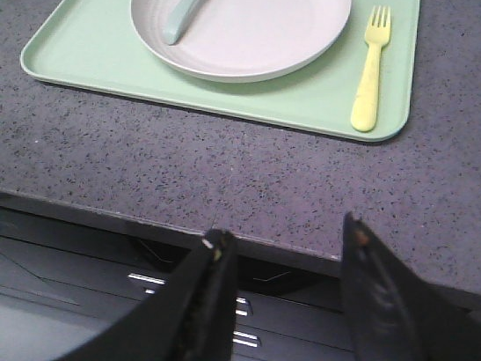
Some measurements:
Prompt: find the forward offset of the light green tray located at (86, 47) from the fingertips along the tool axis
Response: 351 millimetres

Prompt: relative position of the yellow fork wrt fingertips in gripper coords
Response: Right by 97 millimetres / up by 18 millimetres / forward by 360 millimetres

Prompt: Move the jaws to point at the light green tray: how far each way?
Response: Left by 202 millimetres / up by 2 millimetres

